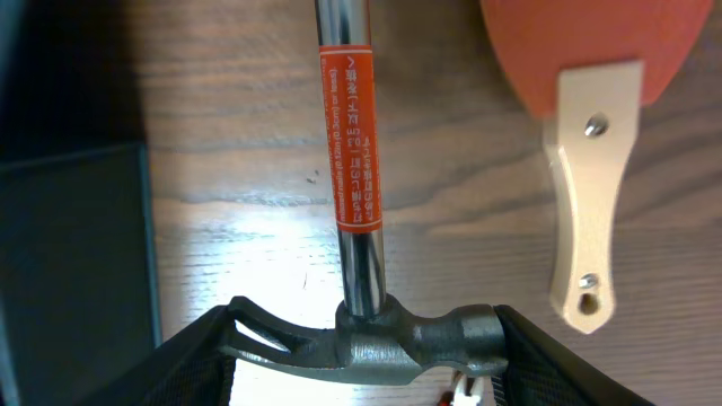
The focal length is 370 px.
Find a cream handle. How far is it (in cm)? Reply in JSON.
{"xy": [590, 135], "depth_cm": 15.8}
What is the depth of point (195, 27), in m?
0.165
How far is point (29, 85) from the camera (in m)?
0.172
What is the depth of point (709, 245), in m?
0.187
